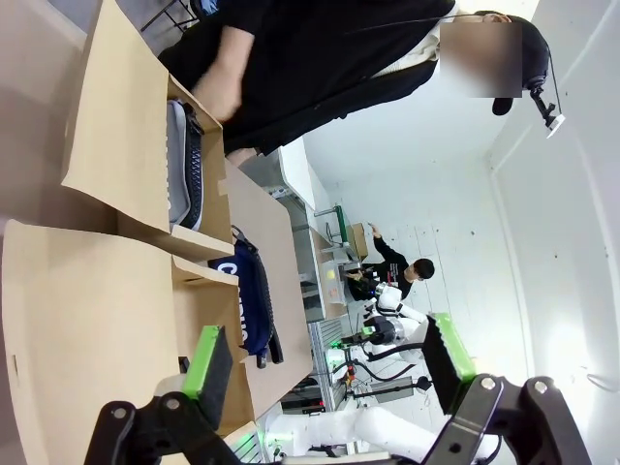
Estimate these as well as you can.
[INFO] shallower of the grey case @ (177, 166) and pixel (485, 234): the grey case @ (177, 166)
